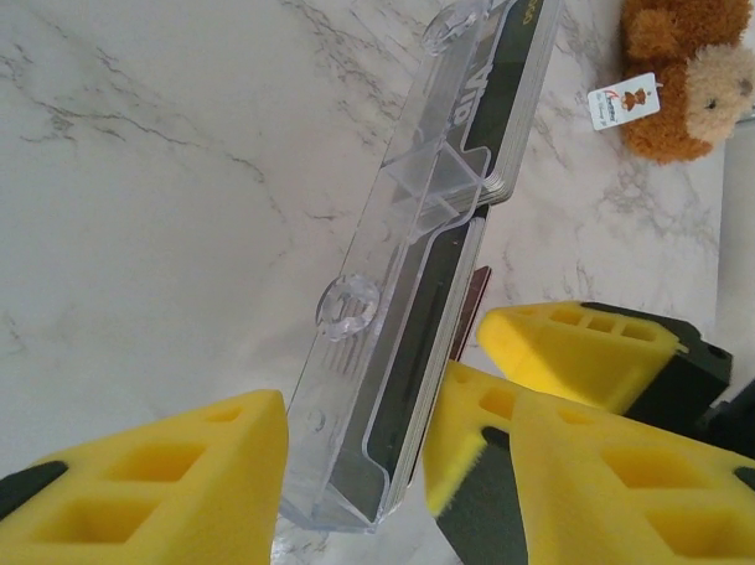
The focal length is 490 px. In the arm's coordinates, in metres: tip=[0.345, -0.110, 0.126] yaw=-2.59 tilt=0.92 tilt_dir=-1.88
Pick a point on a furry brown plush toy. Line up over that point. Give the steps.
Furry brown plush toy: at (684, 16)
Where the gripper would land: (180, 351)
Error right in the image ≈ 0.369 m
Error up in the image ≈ 0.244 m
Image right, in the arm's axes = (cos(yaw), sin(yaw)) = (cos(-2.59), sin(-2.59)) = (-0.852, -0.524)
Image up, in the arm's axes = (-sin(yaw), cos(yaw)) = (0.524, -0.852)
Move = error right × image right + error up × image up = 0.369 × (-0.852, -0.524) + 0.244 × (0.524, -0.852) = (-0.187, -0.401) m
New position = tip + move = (0.345, -0.110) + (-0.187, -0.401) = (0.158, -0.511) m
Distance to move = √((-0.187)² + (-0.401)²) = 0.442 m
Already lined up (within 0.02 m)? 0.442 ≥ 0.02, so no
